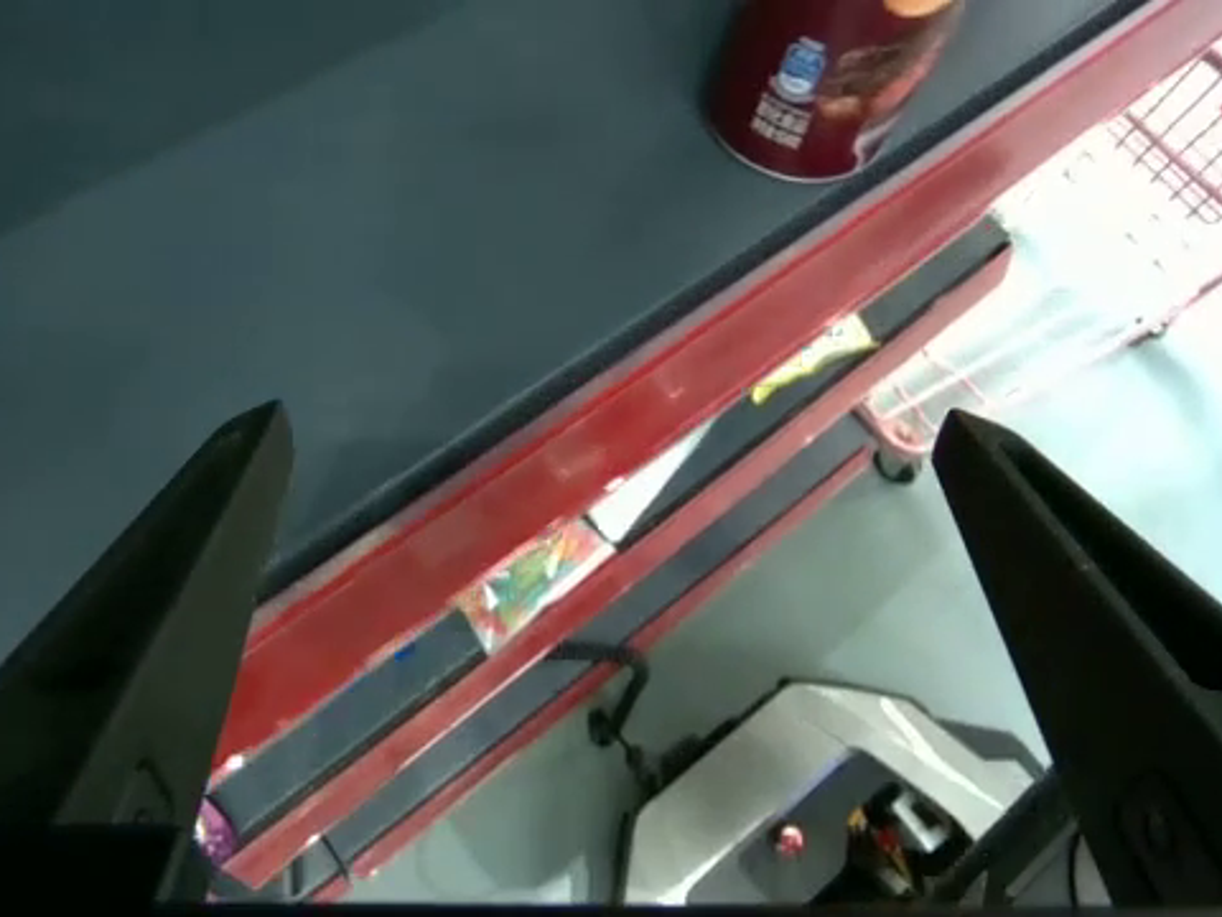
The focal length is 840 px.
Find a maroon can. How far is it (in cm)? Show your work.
Pixel: (826, 59)
Edges: (714, 90), (912, 90)
Size in the image = 912 - 714 = 198 px
Physical size ≈ 6.0 cm
Depth = focal length * physical size / size in the image = 840 * 6.0 / 198 = 25.5 cm
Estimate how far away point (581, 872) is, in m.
1.043
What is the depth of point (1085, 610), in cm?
9.3
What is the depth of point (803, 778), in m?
0.919
